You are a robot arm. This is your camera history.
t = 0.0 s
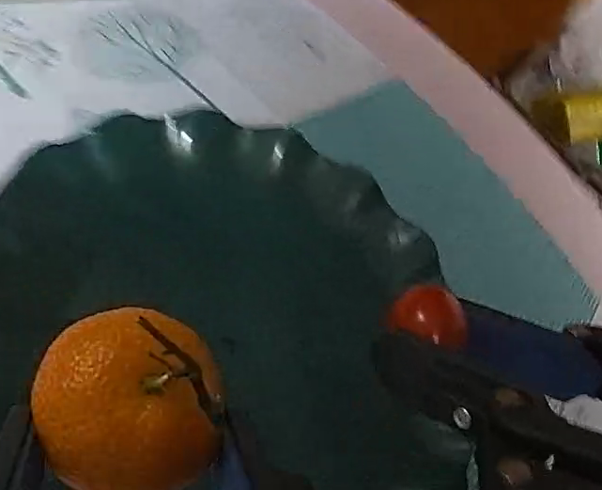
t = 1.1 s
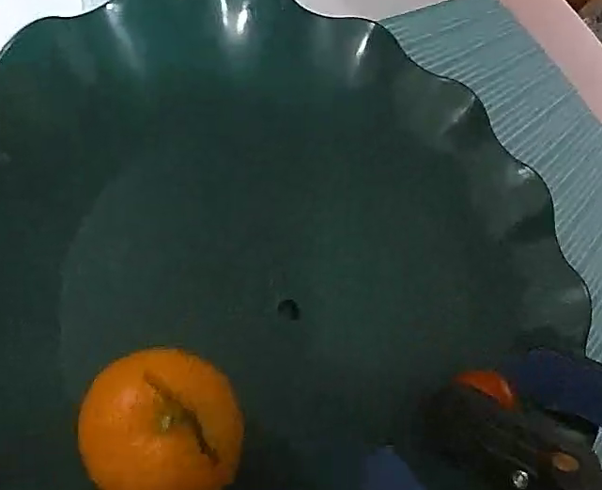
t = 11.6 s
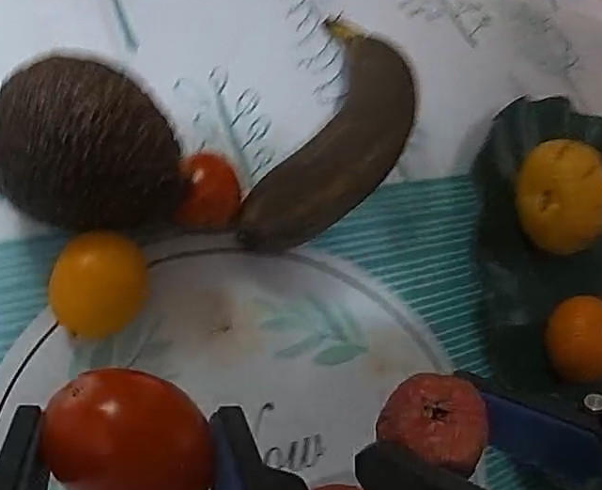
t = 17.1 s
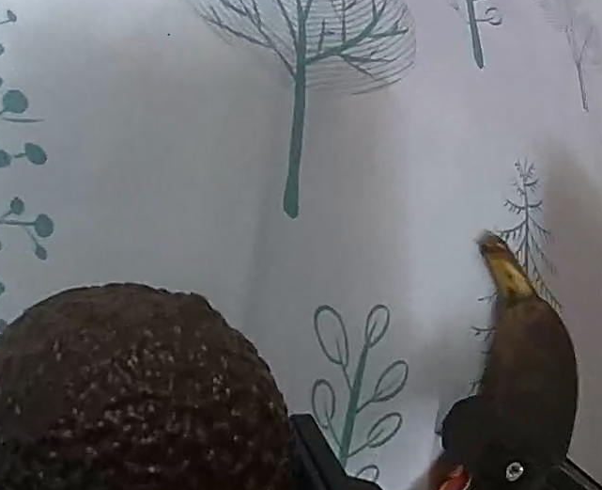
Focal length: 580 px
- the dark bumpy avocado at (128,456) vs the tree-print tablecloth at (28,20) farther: the tree-print tablecloth
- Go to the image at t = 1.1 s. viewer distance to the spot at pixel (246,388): 0.162 metres
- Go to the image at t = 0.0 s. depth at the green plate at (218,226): 0.276 metres
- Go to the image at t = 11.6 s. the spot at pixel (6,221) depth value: 0.191 metres
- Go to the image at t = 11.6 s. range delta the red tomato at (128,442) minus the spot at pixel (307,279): -0.131 metres
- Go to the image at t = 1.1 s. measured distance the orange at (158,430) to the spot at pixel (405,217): 0.128 metres
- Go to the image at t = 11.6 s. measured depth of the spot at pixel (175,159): 0.180 metres
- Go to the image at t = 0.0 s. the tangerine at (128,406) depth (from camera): 0.093 metres
